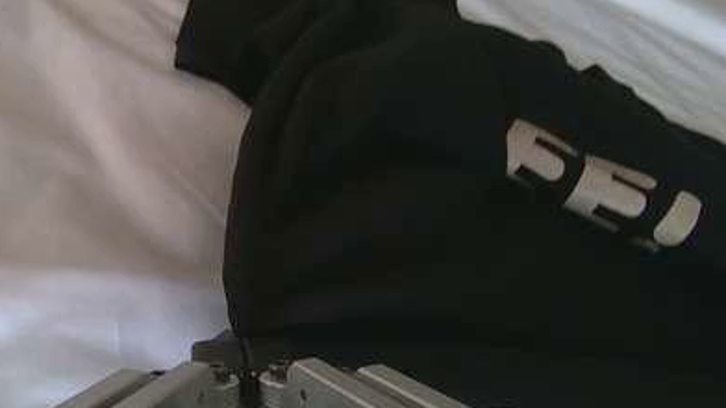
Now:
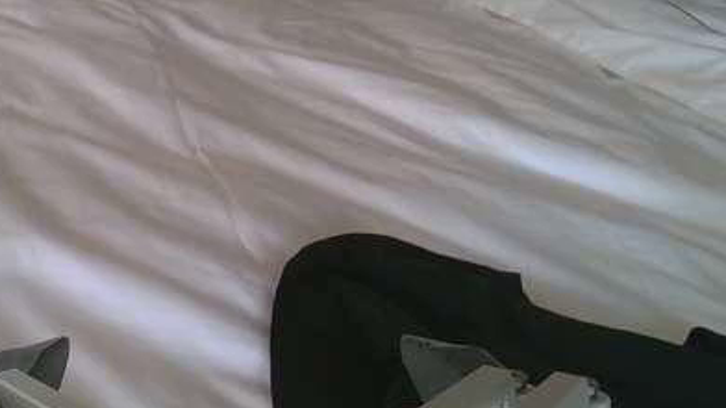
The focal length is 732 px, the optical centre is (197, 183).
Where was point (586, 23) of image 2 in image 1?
out of view
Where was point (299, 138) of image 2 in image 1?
out of view
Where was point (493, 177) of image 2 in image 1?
out of view
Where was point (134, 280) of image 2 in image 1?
out of view
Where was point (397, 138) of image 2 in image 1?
out of view
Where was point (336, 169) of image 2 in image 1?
out of view
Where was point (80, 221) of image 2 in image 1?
out of view
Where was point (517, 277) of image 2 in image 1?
out of view
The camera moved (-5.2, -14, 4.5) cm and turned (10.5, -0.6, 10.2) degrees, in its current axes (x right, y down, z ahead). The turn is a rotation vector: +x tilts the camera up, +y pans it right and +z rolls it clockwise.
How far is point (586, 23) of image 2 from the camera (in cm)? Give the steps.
Same point in image 1: out of view, so can't triangulate
Depth ≈ 114.2 cm
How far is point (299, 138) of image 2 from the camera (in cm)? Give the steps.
Same point in image 1: out of view, so can't triangulate
Depth ≈ 71.7 cm
